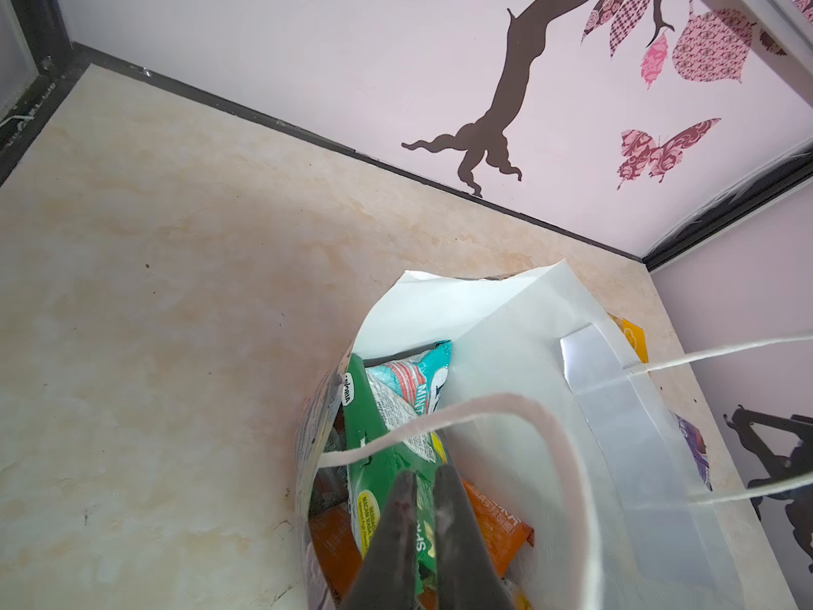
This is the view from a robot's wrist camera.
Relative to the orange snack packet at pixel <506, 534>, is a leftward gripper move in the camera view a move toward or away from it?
away from
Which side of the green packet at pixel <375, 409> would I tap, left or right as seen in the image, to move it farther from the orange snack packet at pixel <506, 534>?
right
